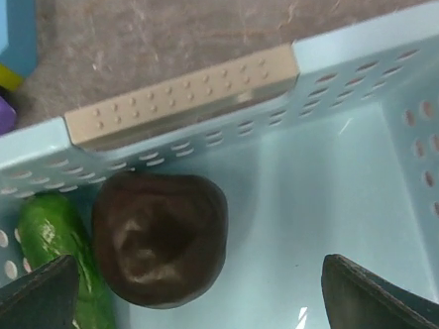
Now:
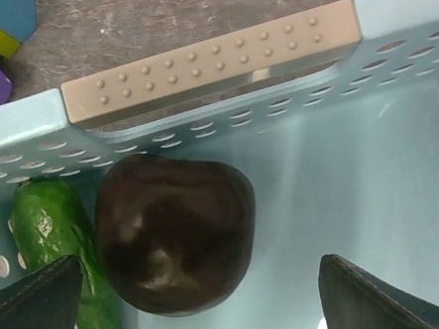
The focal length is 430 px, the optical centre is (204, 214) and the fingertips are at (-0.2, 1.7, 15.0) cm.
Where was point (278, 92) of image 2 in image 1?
[242, 116]
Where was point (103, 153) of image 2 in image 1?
[98, 169]
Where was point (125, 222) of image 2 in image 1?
[117, 227]
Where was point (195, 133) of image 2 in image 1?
[176, 151]
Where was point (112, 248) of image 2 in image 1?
[107, 249]
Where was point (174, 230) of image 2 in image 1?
[159, 232]
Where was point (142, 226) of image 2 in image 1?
[131, 229]
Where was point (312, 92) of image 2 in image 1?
[271, 115]
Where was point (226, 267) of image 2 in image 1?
[204, 262]
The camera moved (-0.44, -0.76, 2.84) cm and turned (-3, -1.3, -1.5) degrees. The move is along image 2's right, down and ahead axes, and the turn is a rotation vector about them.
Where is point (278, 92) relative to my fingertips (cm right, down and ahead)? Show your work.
Match in image 1: (242, 116)
Lens distortion: small
Corrected for the turn = (242, 116) rotated by (3, 1.3, 1.5) degrees = (255, 93)
Parallax in x = 255 - 278 = -23 px
Pixels from centre = 255 - 204 = 51 px
Depth = (focal length * move right - pixels from centre * move ahead) / parallax = (430 * (-0.44) - 51 * 2.84) / (-23) = (-189.2 - 144.84) / (-23) = -334.04 / (-23) = 14.5 cm
Right of the camera = (x - centre x) * depth / focal length = (278 - 204) * 14.5 / 430 = 2.5 cm
Down from the camera = (y - centre y) * depth / focal length = (92 - 214) * 14.5 / 430 = -4.1 cm
From the fingertips = (right, down, depth) - fingertips = (2.5, -4.1, 14.5) - (-0.2, 1.7, 15.0) = (2.7, -5.8, -0.5) cm
Is that point where the fingertips would close? no
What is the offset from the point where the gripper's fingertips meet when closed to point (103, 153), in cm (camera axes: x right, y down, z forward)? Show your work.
Match in image 1: (98, 169)
Lens distortion: small
Corrected for the turn = (98, 169) rotated by (3, 1.3, 1.5) degrees = (109, 144)
Parallax in y = 144 - 153 = -9 px, too small to triangulate
Depth ≈ 15.7 cm
Right of the camera = (x - centre x) * depth / focal length = (103 - 204) * 15.7 / 430 = -3.7 cm
Down from the camera = (y - centre y) * depth / focal length = (153 - 214) * 15.7 / 430 = -2.2 cm
From the fingertips = (right, down, depth) - fingertips = (-3.7, -2.2, 15.7) - (-0.2, 1.7, 15.0) = (-3.5, -3.9, 0.7) cm
Is that point where the fingertips would close? no
